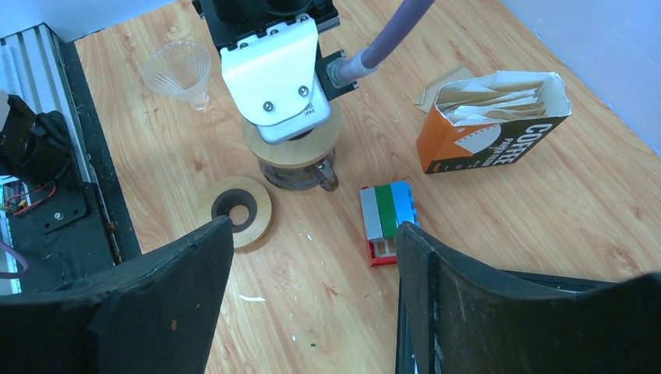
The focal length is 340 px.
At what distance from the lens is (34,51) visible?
1.925 ft

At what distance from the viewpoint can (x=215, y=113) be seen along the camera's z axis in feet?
1.736

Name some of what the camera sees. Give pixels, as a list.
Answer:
- clear ribbed cone [182, 70]

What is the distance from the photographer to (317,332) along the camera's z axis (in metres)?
0.409

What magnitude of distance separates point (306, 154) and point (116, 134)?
344mm

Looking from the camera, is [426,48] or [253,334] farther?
[426,48]

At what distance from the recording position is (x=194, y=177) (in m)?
0.491

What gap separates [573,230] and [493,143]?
0.171m

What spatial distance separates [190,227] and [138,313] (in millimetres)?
415

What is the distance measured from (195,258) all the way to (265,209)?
34.1 centimetres

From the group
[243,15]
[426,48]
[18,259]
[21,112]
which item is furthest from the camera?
[426,48]

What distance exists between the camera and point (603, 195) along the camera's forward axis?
17.98 inches

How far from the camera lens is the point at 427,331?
10.0cm

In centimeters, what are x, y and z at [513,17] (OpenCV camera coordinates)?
(32.4, -29.1, 57.6)

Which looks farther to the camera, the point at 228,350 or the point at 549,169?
the point at 549,169

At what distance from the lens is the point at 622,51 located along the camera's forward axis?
0.458 meters

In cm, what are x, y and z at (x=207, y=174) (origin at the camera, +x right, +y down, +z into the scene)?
(-17.6, -1.5, 49.1)

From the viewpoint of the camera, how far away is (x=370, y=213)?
1.346 feet
